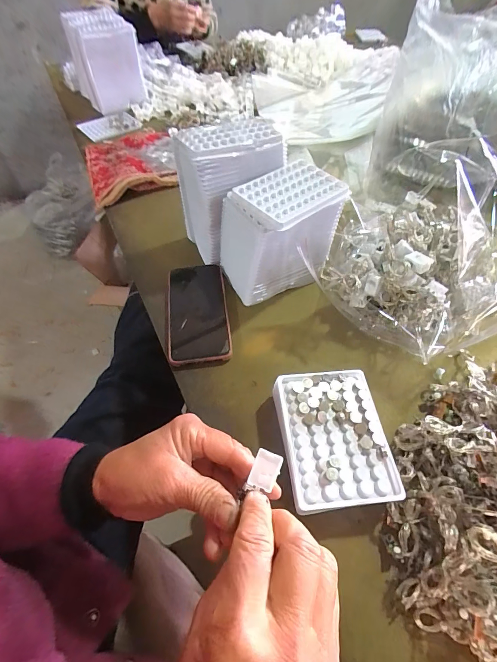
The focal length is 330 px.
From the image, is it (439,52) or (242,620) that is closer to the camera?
(242,620)

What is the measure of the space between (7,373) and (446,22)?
151.3 cm

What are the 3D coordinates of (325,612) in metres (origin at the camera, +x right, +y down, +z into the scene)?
(0.042, 0.153, 0.174)

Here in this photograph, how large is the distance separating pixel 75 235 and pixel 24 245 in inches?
13.37

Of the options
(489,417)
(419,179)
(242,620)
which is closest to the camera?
(242,620)

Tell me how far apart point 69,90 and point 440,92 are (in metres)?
0.967

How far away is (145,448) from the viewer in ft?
0.827

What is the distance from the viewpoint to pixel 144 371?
1.698ft

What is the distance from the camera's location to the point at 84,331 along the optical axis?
1.325m

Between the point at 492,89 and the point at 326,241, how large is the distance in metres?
0.464

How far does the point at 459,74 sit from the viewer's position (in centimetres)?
52.2

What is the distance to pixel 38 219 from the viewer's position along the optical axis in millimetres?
1426

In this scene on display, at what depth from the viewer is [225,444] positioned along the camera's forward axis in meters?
0.258

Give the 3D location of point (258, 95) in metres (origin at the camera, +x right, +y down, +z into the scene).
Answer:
(0.028, -0.647, 0.914)

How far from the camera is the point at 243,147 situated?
1.318 ft

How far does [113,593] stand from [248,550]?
26.1 cm

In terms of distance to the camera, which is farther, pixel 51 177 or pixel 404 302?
pixel 51 177

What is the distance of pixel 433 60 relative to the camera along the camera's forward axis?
51.5 centimetres

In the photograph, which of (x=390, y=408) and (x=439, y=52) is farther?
(x=439, y=52)

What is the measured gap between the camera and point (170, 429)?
26.5cm

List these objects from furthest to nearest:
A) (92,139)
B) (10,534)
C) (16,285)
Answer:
1. (16,285)
2. (92,139)
3. (10,534)

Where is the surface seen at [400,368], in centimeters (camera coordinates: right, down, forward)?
(18.7, 4.7, 40.0)

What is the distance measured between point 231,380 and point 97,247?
3.575 ft
